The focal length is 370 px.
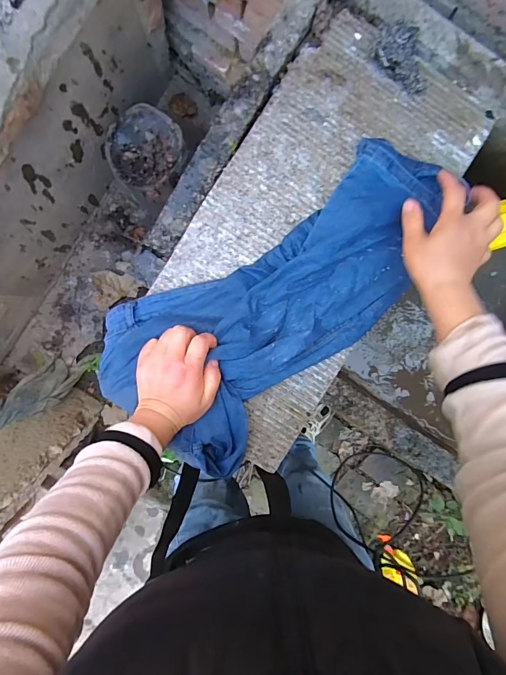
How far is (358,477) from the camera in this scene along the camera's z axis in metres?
1.24

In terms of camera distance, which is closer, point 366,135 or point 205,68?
point 366,135

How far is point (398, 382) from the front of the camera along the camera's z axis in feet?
2.41

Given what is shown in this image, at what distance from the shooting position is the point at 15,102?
658mm

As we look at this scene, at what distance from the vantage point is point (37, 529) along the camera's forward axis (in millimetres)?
277

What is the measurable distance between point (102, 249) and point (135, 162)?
1.341ft

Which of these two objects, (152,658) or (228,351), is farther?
(228,351)

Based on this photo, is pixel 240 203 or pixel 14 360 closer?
pixel 240 203

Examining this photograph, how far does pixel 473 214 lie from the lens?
0.41 metres

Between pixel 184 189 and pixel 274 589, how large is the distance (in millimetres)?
463

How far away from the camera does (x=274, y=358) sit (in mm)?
477

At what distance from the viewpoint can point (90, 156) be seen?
0.98 metres

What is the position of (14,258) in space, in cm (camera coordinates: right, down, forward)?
(-61.3, -20.4, 94.5)

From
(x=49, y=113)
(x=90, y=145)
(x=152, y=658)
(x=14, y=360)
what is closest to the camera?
(x=152, y=658)

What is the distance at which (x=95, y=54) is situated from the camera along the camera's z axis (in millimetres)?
781

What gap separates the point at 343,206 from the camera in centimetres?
46.7

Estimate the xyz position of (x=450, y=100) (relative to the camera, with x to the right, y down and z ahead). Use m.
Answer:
(0.277, -0.331, 0.506)

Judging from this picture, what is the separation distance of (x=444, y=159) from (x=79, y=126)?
0.81 metres

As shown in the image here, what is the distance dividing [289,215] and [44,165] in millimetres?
675

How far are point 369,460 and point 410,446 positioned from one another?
76.8 centimetres

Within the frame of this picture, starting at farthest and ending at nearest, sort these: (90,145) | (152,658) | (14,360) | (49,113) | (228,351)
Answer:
1. (14,360)
2. (90,145)
3. (49,113)
4. (228,351)
5. (152,658)

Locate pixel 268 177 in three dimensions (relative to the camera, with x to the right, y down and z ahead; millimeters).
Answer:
(22, -219, 499)

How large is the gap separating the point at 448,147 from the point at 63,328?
48.06 inches
